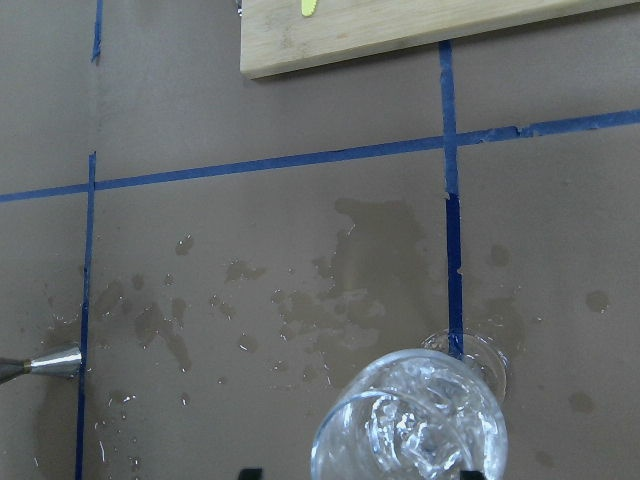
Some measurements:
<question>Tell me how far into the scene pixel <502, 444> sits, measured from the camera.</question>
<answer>I'd say 21.0 centimetres.</answer>
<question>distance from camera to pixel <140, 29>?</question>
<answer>51.9 centimetres, roughly.</answer>
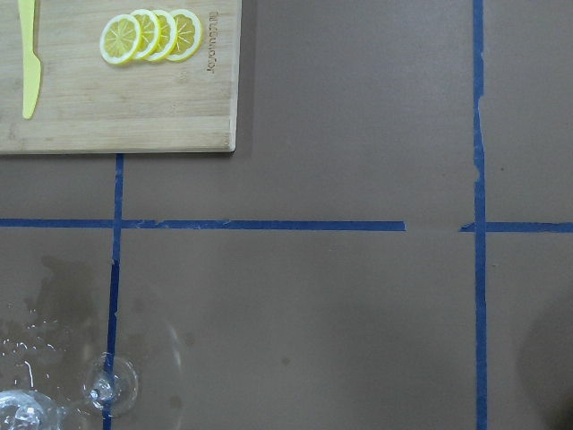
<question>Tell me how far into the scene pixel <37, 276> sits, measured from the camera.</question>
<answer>I'd say 49.9 centimetres.</answer>
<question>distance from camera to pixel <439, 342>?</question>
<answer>40.8 centimetres, roughly.</answer>
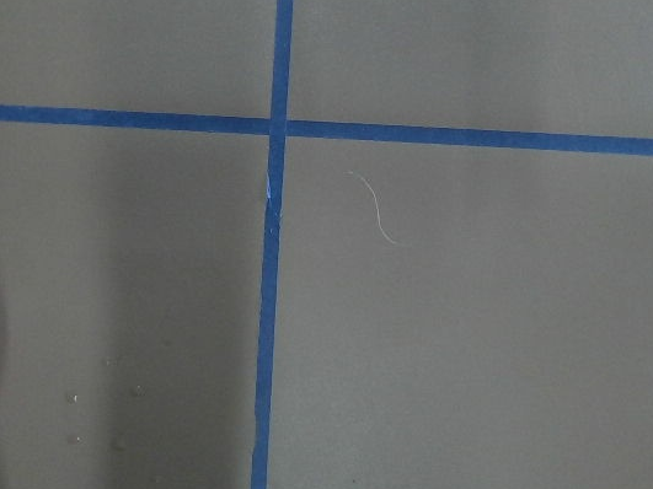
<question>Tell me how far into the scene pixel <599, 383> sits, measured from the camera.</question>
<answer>I'd say 35.1 centimetres.</answer>
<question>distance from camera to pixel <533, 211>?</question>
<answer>34.9 centimetres, roughly.</answer>
